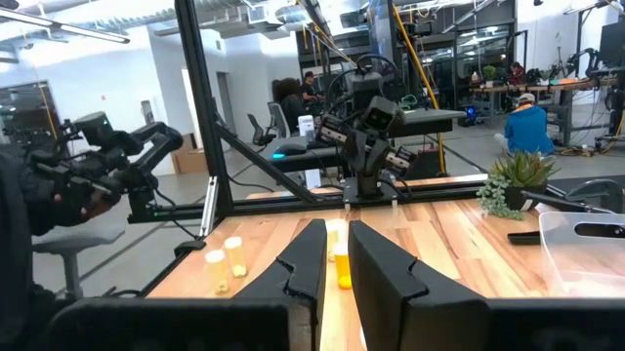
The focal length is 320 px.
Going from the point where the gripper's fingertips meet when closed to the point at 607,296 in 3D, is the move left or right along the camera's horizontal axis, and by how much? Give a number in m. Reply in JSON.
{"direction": "right", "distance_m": 0.329}

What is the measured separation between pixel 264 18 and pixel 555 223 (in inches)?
197.67

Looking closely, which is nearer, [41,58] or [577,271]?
[577,271]

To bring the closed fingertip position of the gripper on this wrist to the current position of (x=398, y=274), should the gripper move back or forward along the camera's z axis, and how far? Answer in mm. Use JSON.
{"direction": "back", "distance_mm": 42}

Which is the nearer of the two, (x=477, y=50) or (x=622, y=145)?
(x=622, y=145)

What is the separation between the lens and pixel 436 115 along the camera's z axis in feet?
3.783

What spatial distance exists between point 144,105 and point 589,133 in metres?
5.786

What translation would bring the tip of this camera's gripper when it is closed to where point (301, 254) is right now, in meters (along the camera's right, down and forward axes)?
(-0.013, 0.000, -0.032)

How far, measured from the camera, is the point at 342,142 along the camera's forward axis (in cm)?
57.2

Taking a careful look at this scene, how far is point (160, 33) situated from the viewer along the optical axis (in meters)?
4.625

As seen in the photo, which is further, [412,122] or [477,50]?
[477,50]

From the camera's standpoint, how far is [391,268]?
70 mm

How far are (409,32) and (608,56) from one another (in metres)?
3.794

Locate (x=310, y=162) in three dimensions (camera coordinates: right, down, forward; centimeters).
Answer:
(-0.2, -5.4, 115.8)

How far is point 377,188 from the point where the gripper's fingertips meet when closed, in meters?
0.665

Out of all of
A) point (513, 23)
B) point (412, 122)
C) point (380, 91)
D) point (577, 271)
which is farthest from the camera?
point (513, 23)

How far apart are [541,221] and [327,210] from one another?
426 millimetres

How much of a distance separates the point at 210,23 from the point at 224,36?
0.876ft

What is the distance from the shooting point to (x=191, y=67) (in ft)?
2.327

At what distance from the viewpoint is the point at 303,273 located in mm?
68

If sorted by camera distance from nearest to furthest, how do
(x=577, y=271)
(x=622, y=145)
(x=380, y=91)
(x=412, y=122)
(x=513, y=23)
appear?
(x=577, y=271)
(x=380, y=91)
(x=412, y=122)
(x=622, y=145)
(x=513, y=23)

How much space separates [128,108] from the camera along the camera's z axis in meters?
4.618

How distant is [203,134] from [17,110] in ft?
17.732

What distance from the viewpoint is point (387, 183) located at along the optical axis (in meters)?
0.765

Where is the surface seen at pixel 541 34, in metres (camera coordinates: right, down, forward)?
(3.131, -1.937, 4.257)

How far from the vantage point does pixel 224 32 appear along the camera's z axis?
475.8cm

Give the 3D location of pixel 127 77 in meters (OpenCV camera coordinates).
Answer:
(-2.646, -1.444, 4.550)
